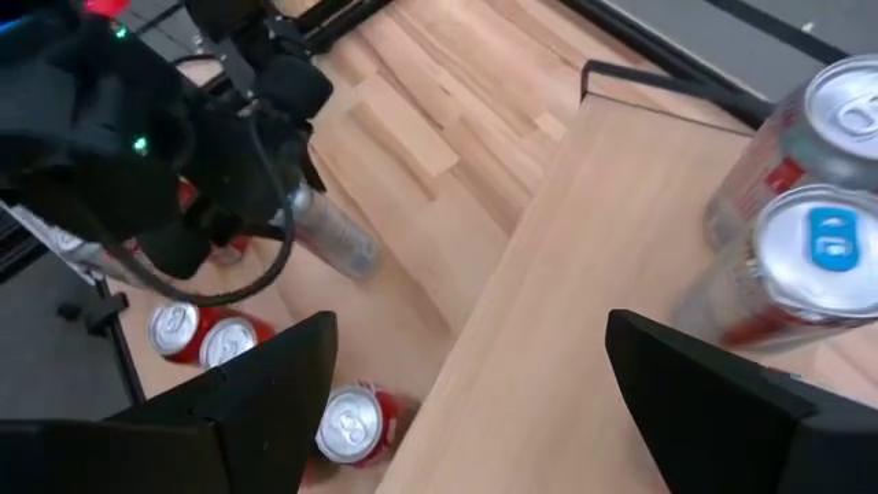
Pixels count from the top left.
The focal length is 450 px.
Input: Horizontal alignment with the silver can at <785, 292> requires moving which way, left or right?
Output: right
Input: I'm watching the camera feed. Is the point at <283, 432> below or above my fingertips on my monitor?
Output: below
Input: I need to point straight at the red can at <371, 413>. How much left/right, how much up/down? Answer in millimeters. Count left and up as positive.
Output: 58, -174
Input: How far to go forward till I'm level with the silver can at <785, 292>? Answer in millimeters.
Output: 45
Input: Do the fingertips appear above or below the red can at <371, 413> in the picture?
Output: above
